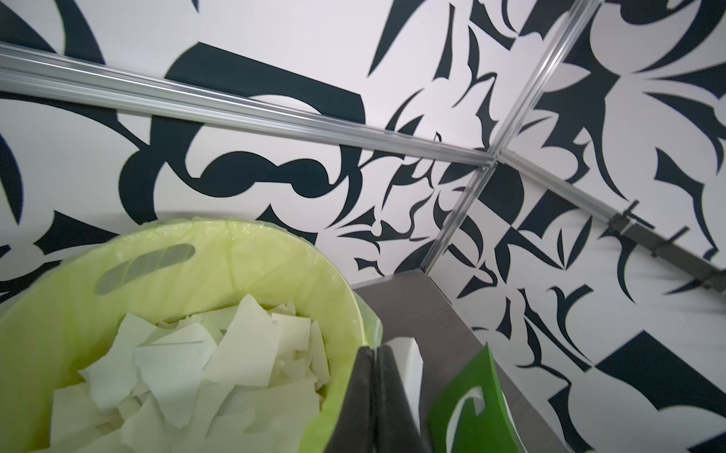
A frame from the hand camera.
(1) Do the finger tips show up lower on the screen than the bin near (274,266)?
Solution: yes
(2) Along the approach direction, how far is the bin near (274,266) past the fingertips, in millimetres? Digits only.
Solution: 216
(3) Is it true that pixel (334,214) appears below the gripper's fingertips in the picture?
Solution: no
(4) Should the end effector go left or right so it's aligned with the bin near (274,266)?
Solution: left
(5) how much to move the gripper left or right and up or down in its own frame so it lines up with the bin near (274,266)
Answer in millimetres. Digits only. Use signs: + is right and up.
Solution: -128, -121
